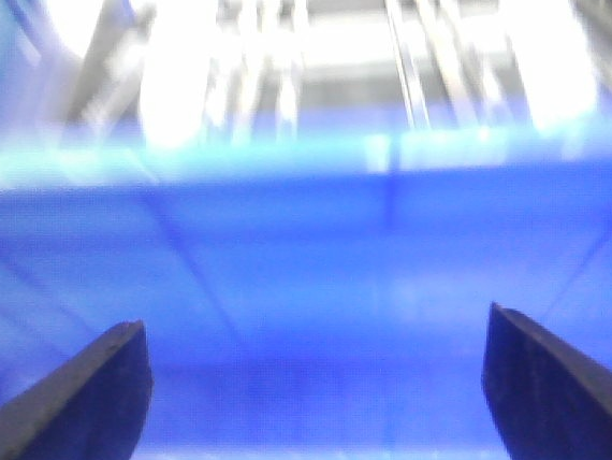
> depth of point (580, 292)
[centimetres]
21.4 cm
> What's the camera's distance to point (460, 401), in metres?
0.268 m
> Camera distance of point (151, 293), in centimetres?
21.4 cm
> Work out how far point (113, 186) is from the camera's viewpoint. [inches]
6.2 in
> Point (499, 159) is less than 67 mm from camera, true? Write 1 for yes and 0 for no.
0
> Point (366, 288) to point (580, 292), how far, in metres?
0.086 m
